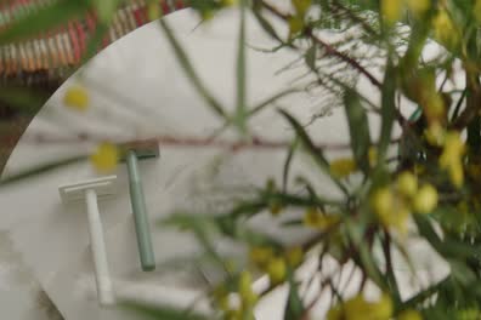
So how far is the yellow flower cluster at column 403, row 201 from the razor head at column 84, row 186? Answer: Approx. 44.5 centimeters.
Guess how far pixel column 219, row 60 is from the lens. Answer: Approx. 85.1 centimeters.
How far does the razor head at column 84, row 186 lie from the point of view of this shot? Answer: Approx. 84.1 centimeters.
